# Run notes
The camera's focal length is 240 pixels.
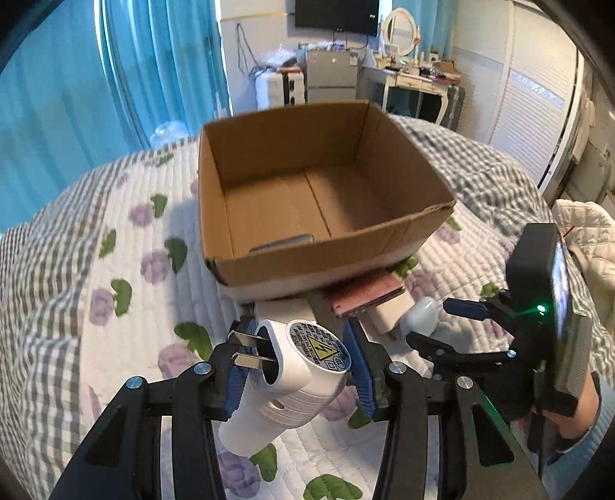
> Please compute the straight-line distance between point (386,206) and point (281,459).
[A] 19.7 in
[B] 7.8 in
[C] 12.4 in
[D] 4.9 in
C
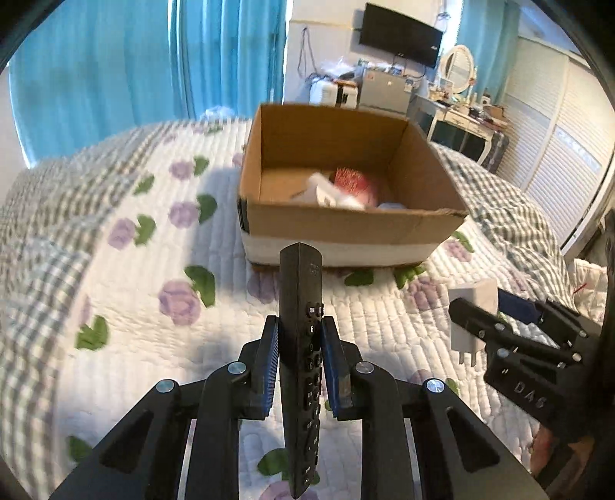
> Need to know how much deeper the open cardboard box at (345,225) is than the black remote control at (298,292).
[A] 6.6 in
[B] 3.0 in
B
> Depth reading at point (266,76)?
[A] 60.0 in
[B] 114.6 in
A
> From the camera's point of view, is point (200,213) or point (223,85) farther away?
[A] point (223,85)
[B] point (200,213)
A
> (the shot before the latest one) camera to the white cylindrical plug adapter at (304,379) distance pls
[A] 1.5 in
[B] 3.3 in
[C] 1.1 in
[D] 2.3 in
B
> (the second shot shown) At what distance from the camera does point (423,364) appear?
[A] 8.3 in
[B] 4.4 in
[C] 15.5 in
A
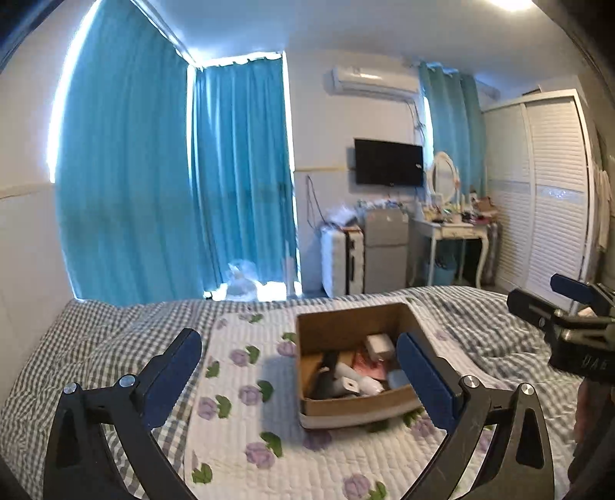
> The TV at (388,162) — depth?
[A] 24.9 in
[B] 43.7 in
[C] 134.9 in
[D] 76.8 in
D
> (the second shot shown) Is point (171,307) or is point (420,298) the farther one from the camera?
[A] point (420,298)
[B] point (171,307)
A
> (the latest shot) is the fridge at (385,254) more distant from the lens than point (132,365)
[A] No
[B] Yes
B
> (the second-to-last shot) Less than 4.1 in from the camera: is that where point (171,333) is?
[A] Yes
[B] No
B
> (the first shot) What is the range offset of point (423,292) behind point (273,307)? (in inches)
1.3 in.
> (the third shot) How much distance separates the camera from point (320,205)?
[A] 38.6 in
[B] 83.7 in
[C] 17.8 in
B
